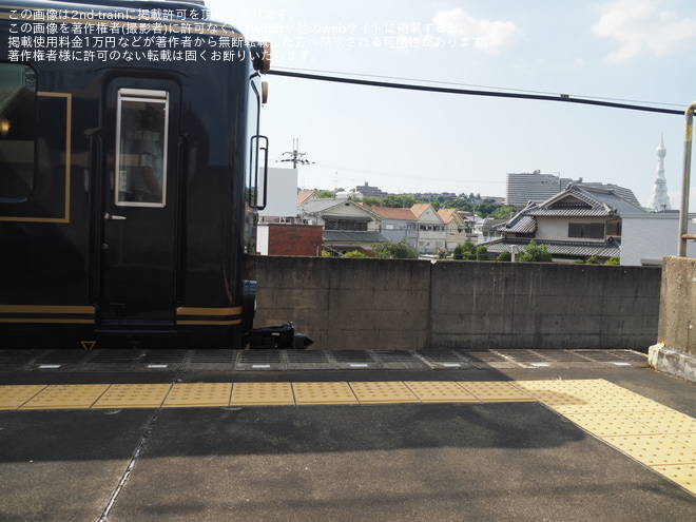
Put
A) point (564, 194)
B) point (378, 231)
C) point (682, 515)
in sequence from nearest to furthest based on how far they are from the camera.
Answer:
point (682, 515), point (564, 194), point (378, 231)

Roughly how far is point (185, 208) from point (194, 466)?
99.5 inches

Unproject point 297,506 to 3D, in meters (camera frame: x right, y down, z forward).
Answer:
(-0.24, 1.16, 2.70)

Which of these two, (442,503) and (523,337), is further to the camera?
(523,337)

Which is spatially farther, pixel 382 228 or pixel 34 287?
pixel 382 228

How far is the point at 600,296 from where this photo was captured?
8766 mm

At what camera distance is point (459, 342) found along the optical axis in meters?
8.13

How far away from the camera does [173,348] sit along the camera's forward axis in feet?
16.9

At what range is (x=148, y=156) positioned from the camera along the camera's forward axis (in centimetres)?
493

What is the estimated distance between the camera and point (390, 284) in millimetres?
8461

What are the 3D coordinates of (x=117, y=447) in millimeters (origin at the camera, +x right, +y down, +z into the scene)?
(-1319, 1068, 3262)

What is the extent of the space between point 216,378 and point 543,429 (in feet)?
8.27

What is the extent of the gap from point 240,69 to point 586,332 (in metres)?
6.59

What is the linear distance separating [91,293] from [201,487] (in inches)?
106

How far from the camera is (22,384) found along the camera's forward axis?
13.9ft

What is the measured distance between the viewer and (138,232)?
491cm

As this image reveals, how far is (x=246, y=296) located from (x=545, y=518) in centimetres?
350

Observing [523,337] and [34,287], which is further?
[523,337]

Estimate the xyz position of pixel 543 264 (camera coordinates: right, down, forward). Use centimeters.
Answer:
(288, 5, 840)

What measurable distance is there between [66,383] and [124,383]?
0.42m

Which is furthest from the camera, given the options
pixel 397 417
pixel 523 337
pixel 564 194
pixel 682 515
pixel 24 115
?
pixel 564 194

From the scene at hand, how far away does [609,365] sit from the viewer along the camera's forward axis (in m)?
5.66

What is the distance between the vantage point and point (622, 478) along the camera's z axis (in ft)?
10.2
